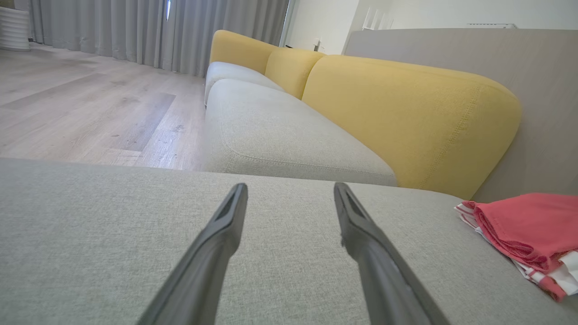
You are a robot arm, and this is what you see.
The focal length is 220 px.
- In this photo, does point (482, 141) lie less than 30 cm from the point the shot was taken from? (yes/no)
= No
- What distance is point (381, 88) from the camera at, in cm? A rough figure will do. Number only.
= 87
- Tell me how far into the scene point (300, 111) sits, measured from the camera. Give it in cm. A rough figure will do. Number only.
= 95
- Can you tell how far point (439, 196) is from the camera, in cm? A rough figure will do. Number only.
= 52
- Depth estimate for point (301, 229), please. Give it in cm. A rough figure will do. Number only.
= 24
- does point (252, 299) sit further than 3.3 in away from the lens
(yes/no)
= Yes
